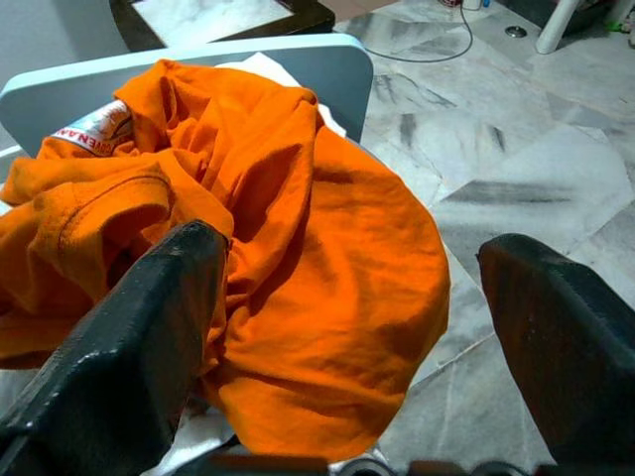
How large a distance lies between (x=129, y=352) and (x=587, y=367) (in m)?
0.071

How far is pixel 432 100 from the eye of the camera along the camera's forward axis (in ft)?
4.383

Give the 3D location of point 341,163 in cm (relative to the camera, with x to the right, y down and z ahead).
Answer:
(1.5, -5.1, 26.8)

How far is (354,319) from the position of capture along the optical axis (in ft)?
0.746

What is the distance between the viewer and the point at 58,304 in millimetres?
185

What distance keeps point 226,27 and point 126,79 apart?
52.7cm

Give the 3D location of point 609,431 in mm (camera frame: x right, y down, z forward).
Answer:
(45, 30, 62)

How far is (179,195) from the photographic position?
22.0cm

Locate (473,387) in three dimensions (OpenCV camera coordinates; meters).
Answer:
(0.322, 0.308, 0.829)

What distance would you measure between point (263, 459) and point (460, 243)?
104.2cm

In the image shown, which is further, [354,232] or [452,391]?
[452,391]

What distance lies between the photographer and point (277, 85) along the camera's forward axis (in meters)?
0.291

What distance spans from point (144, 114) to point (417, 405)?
2.471 ft

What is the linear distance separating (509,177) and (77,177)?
1172 mm

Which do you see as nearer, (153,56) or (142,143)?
(142,143)

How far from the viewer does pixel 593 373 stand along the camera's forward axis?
0.204 ft

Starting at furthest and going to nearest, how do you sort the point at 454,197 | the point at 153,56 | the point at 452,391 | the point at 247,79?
the point at 454,197 → the point at 452,391 → the point at 153,56 → the point at 247,79

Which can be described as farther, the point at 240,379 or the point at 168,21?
the point at 168,21

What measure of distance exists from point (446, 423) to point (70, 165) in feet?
2.664

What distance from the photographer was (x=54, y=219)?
149 mm

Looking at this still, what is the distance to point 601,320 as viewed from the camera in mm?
63

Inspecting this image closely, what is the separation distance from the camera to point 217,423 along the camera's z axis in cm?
23.8

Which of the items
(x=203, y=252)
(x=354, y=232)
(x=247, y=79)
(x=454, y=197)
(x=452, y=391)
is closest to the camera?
(x=203, y=252)
